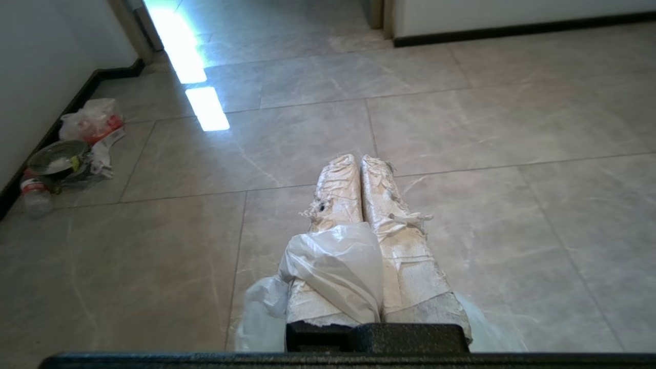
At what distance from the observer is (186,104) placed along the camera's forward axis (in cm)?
135.4

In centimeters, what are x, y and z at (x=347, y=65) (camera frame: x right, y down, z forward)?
(8.5, -53.3, 145.2)

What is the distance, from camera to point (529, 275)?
0.776 meters

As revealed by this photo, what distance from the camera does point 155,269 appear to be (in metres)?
0.868

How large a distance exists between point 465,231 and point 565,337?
0.301 metres

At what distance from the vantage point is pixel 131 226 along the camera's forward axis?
0.967m

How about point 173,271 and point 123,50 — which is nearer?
point 173,271

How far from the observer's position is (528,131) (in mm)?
1092

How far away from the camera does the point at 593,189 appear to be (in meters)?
0.919

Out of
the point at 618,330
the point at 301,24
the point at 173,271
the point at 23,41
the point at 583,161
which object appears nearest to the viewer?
the point at 618,330

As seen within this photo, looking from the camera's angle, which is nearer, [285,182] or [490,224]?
[490,224]

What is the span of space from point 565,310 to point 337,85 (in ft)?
3.447

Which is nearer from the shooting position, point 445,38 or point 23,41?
point 23,41

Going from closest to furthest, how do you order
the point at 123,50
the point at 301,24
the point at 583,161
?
the point at 583,161 < the point at 123,50 < the point at 301,24

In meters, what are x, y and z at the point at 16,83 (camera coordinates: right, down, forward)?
(-1.069, -0.354, 1.129)

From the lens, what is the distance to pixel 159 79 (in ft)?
4.958

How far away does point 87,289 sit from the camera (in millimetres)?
846

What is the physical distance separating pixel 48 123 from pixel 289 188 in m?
0.997

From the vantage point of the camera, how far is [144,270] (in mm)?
868

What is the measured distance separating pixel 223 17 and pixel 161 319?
173.8 cm

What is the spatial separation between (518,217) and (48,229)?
1.351m

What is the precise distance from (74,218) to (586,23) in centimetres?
218.5

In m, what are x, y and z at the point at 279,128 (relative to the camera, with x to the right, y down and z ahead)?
(-0.177, -0.212, 1.205)
